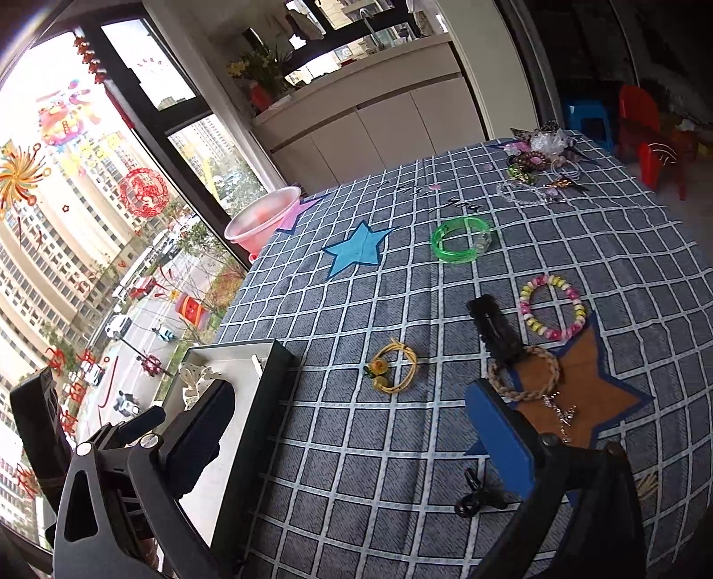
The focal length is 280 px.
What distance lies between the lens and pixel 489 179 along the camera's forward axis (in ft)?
1.220

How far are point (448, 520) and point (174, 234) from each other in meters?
1.301

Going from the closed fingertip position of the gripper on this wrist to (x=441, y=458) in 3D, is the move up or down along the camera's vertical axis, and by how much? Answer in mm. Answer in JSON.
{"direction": "down", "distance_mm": 79}

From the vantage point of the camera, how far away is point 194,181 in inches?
41.58

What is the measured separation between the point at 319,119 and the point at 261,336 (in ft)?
4.189

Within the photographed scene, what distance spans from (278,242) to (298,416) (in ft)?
1.349

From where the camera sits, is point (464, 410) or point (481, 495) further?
point (464, 410)

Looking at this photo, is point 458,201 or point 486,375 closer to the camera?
point 486,375

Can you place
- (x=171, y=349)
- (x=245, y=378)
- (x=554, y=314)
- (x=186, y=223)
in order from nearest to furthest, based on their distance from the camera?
(x=554, y=314)
(x=245, y=378)
(x=171, y=349)
(x=186, y=223)

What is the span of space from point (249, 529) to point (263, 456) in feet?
0.280

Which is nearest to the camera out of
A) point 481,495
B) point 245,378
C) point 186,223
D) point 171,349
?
point 481,495

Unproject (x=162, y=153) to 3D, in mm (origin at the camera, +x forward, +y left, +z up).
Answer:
(894, 849, 688)

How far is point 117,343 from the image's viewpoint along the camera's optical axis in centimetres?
72.7

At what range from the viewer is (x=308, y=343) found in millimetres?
325

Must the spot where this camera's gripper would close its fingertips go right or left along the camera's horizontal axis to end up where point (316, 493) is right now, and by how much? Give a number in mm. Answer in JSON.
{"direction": "left", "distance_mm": 30}

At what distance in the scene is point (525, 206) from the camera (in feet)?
0.974

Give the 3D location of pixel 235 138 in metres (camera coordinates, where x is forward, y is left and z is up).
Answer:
(1.214, 0.622, 0.912)

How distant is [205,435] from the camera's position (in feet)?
0.253

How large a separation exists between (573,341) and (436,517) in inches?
6.99

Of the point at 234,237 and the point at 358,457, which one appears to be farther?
the point at 234,237

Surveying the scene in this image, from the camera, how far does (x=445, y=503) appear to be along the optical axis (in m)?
0.149

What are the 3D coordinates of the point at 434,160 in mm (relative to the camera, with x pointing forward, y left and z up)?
(505, -182, 306)

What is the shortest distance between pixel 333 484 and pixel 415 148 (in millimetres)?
1458

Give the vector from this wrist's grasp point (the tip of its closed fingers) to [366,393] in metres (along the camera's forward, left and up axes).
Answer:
(0.114, -0.014, -0.046)

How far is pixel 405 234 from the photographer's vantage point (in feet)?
1.223

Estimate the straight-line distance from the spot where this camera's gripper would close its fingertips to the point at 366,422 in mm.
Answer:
118

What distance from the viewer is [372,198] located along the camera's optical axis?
49.7 centimetres
